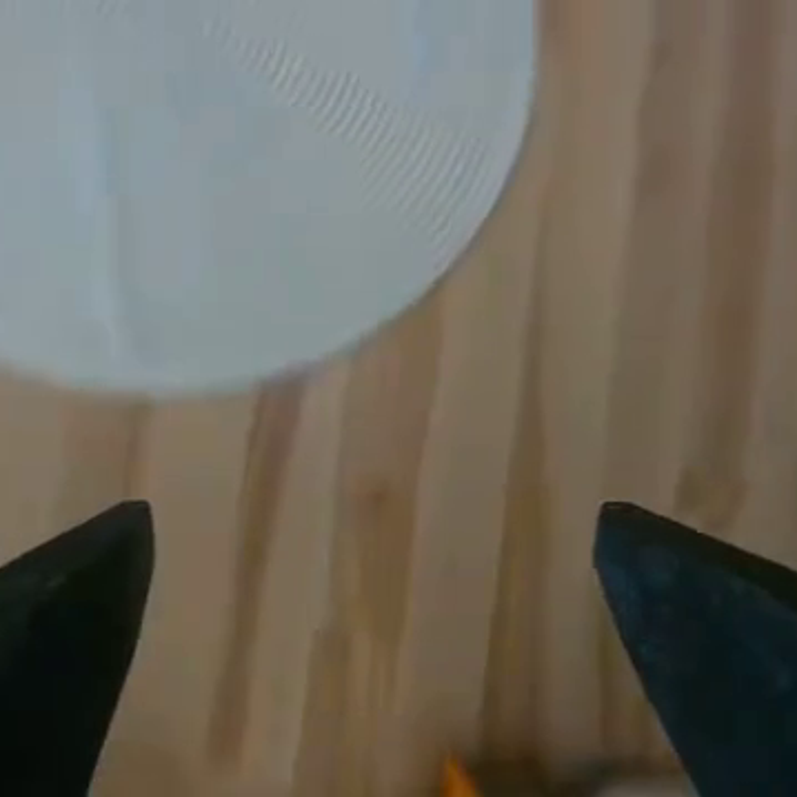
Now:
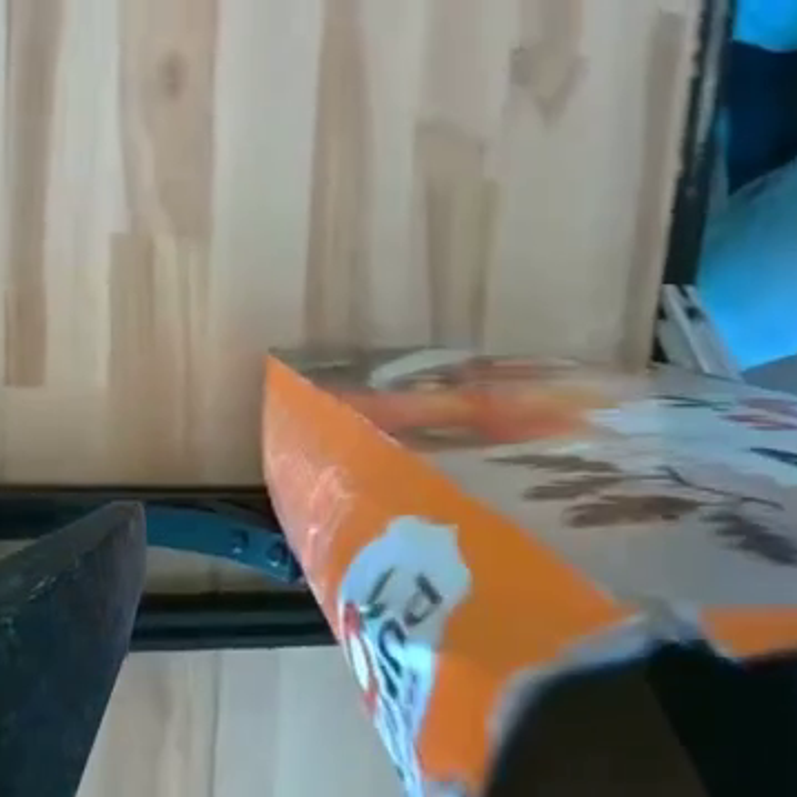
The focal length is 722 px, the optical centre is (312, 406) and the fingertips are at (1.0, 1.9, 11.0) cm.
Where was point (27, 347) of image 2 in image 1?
[229, 734]
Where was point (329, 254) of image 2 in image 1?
[507, 662]
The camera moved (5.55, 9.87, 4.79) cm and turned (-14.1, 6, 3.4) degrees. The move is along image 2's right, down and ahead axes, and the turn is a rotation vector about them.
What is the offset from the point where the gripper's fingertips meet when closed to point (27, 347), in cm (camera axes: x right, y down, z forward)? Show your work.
Same point in image 1: (229, 734)
Lens distortion: small
With the camera's turn undone = (229, 734) rotated by (14.1, -6, -3.4) degrees = (174, 547)
Parallax in y = 547 - 347 = 200 px
Pixels from centre = 547 - 406 = 141 px
Depth = (focal length * move down - pixels from centre * move ahead) / parallax = (722 * 9.87 - 141 * 4.79) / 200 = (7126.14 - 675.39) / 200 = 6450.75 / 200 = 32.3 cm
Right of the camera = (x - centre x) * depth / focal length = (27 - 312) * 32.3 / 722 = -12.8 cm
Down from the camera = (y - centre y) * depth / focal length = (347 - 406) * 32.3 / 722 = -2.6 cm
From the fingertips = (right, down, depth) - fingertips = (-12.8, -2.6, 32.3) - (1.0, 1.9, 11.0) = (-13.8, -4.5, 21.3) cm
Would the fingertips close on that exact spot? no
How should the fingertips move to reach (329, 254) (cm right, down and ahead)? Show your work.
Same point in image 1: (507, 662)
Lens distortion: small
With the camera's turn undone = (507, 662) rotated by (14.1, -6, -3.4) degrees = (428, 462)
Parallax in y = 462 - 254 = 208 px
Pixels from centre = 462 - 406 = 56 px
Depth = (focal length * move down - pixels from centre * move ahead) / parallax = (722 * 9.87 - 56 * 4.79) / 208 = (7126.14 - 268.24) / 208 = 6857.9 / 208 = 33.0 cm
Right of the camera = (x - centre x) * depth / focal length = (329 - 312) * 33.0 / 722 = 0.8 cm
Down from the camera = (y - centre y) * depth / focal length = (254 - 406) * 33.0 / 722 = -6.9 cm
From the fingertips = (right, down, depth) - fingertips = (0.8, -6.9, 33.0) - (1.0, 1.9, 11.0) = (-0.2, -8.8, 22.0) cm
Would the fingertips close on that exact spot? no
